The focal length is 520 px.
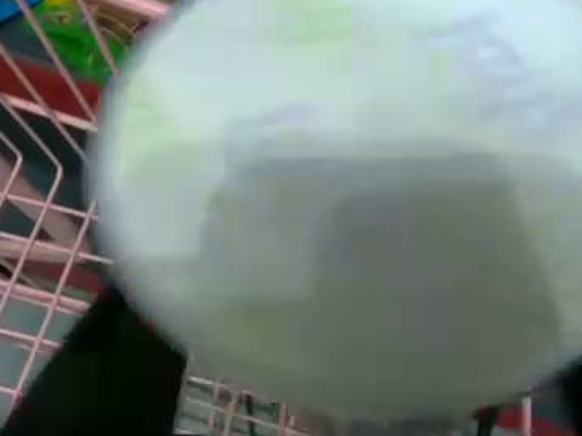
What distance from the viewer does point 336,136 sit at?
6.4 cm

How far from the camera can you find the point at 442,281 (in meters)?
0.06

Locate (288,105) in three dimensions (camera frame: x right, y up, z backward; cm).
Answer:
(0.0, 1.5, -6.6)

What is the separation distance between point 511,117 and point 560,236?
1.6 centimetres

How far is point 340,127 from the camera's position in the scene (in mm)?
65

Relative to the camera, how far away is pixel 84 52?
15.89 inches

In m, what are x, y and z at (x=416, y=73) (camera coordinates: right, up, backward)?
(0.016, 0.019, -0.066)

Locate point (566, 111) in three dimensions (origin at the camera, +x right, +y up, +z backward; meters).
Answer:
(0.034, 0.013, -0.061)

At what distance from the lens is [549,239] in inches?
2.24

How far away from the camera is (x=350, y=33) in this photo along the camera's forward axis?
6.9 cm

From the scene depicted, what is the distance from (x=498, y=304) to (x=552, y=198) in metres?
0.01

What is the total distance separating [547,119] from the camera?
61 millimetres

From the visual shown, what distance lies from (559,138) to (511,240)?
1.5 cm

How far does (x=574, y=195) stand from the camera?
0.189ft

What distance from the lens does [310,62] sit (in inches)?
2.69
